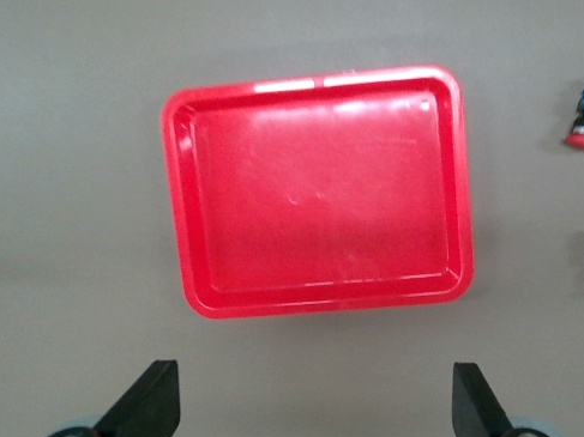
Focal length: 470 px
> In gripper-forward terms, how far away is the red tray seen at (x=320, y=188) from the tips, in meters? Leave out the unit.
0.380
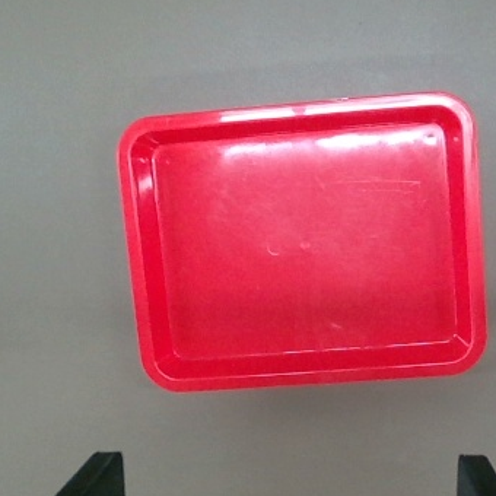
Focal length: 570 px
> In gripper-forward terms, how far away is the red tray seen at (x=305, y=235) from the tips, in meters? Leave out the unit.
0.392
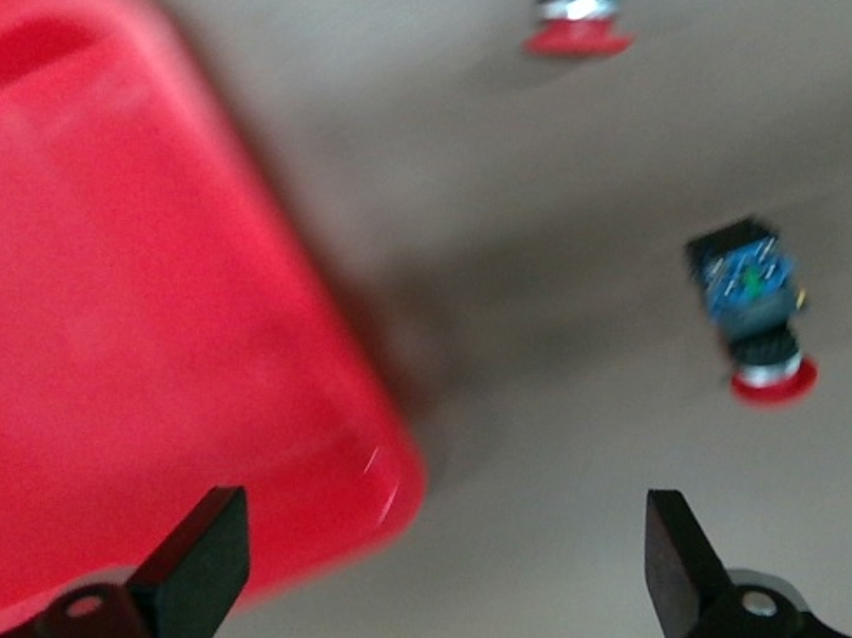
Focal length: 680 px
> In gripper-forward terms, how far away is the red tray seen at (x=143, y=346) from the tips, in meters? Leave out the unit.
0.131
